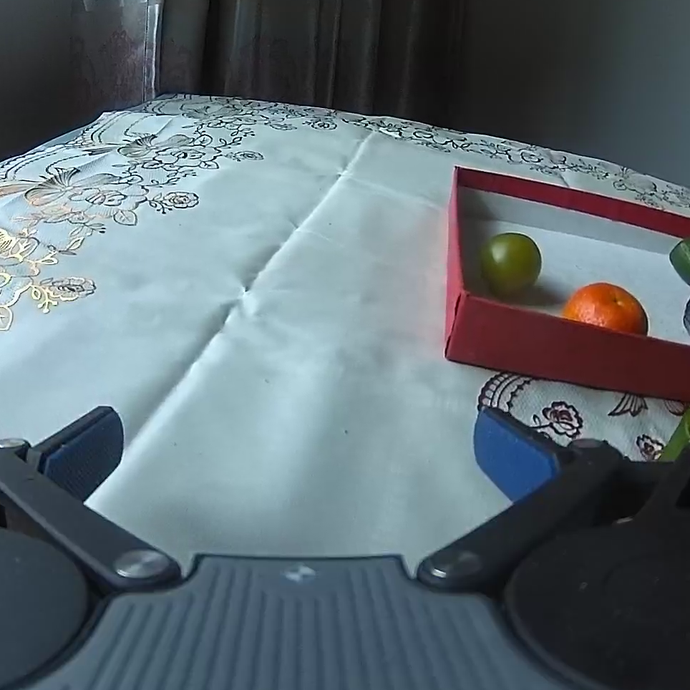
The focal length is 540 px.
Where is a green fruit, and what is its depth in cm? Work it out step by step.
Location: (511, 257)
Opposite edges: (499, 234), (522, 290)
Apparent size = sqrt((522 - 499)^2 + (290 - 234)^2) = 61 px
True size ≈ 3.2 cm
Distance from the camera = focal length * true size / apparent size = 540 * 3.2 / 61 = 28.3 cm
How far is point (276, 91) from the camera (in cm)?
81.4
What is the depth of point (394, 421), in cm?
19.4
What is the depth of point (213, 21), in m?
0.681
